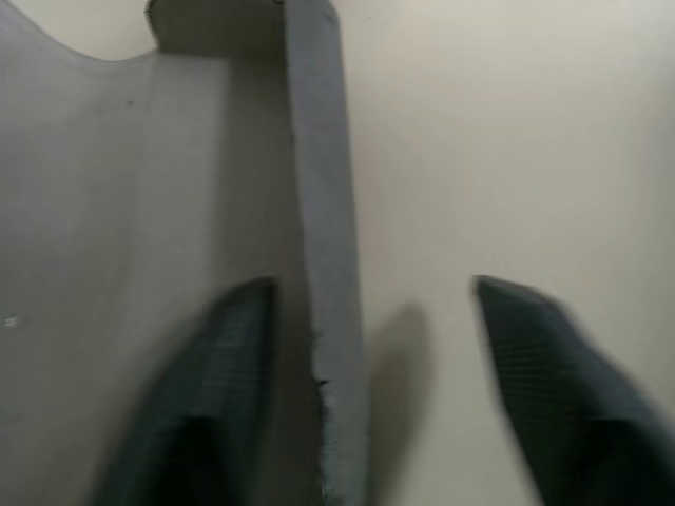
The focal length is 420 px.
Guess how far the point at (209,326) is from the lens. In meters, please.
Depth: 0.090m.
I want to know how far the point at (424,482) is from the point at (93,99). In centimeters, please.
About 14.8cm.
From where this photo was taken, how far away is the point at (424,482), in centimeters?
Maybe 9.5cm.
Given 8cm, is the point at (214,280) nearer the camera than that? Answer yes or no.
No
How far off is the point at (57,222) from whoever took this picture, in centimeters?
The point at (57,222) sits about 11.3cm away.
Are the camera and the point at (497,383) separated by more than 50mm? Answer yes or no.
Yes
